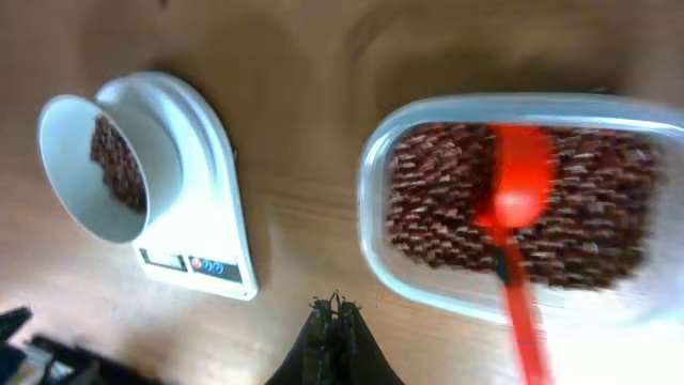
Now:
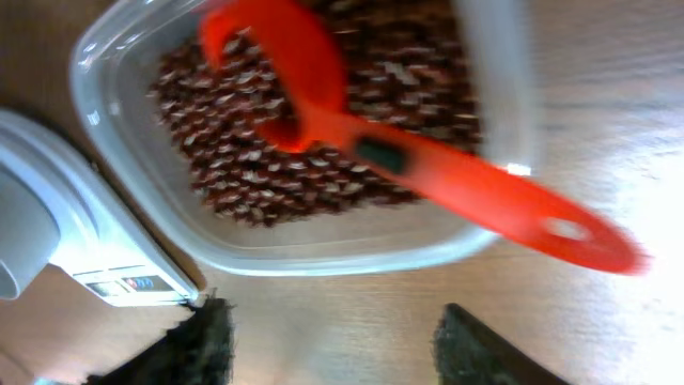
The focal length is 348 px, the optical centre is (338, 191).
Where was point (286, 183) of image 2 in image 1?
[468, 242]
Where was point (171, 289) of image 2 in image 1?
[239, 281]
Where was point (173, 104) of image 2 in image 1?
[411, 157]
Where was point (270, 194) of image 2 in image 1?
[449, 245]
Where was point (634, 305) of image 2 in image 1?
out of view
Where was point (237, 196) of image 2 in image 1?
[420, 237]
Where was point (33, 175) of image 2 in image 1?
[194, 147]
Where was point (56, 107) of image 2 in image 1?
[231, 99]
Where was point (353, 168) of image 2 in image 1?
[532, 252]
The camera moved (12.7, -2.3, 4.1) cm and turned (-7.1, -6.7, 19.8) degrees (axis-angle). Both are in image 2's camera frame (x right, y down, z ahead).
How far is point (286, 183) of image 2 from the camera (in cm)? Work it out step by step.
Same point in image 1: (468, 242)
Lens distortion: small
Without the rotation = (468, 242) rotated by (7.1, 6.7, -19.8) degrees = (518, 144)
Shift in x = 518 - 286 = 232 px
Pixels from centre = 518 - 338 = 180 px
Depth = (focal length * move right - pixels from centre * move ahead) / shift = (348 * 12.7 - 180 * 4.1) / 232 = (4419.6 - 738) / 232 = 3681.6 / 232 = 15.9 cm
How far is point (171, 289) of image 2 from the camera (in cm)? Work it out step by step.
Same point in image 1: (239, 281)
Lens distortion: small
Without the rotation = (239, 281) rotated by (7.1, 6.7, -19.8) degrees = (310, 255)
Shift in x = 310 - 171 = 139 px
Pixels from centre = 310 - 338 = -28 px
Depth = (focal length * move right - pixels from centre * move ahead) / shift = (348 * 12.7 - (-28) * 4.1) / 139 = (4419.6 - (-114.8)) / 139 = 4534.4 / 139 = 32.6 cm
